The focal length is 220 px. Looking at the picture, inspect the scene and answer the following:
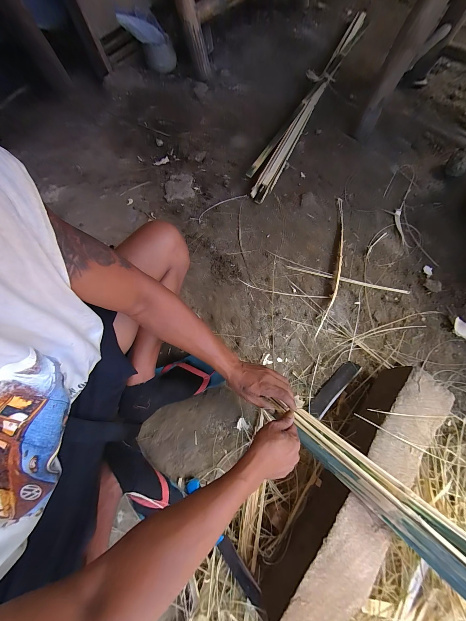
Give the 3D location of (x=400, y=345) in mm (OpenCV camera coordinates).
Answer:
(516, 107, 678)

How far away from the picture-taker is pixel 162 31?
102.4 cm

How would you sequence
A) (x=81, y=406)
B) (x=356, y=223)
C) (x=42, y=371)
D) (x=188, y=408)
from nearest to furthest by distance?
(x=42, y=371) < (x=81, y=406) < (x=188, y=408) < (x=356, y=223)

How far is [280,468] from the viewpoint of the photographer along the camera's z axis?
38.5 cm

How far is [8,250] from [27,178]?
2.49 inches

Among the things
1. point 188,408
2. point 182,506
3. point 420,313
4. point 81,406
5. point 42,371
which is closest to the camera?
point 42,371

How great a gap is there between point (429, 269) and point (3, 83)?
2209 mm

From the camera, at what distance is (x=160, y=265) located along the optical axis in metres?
0.470

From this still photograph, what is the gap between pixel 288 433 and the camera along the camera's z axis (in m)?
0.410

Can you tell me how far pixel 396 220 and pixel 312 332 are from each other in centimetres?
56.4

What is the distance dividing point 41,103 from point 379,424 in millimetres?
2091

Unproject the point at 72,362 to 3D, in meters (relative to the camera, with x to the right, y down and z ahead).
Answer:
(-0.224, 0.073, 0.307)

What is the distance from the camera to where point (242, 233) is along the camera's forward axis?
779 millimetres

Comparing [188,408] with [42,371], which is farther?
[188,408]

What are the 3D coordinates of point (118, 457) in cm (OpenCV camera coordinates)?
(-26.5, 34.1, 51.0)

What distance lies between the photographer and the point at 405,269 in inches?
29.86

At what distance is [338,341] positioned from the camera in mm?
672

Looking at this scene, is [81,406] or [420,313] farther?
[420,313]

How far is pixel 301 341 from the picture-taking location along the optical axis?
0.674m

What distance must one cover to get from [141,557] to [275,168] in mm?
1013

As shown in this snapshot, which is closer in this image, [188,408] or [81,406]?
[81,406]

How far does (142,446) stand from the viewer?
1.937 feet

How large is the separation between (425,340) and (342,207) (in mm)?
528
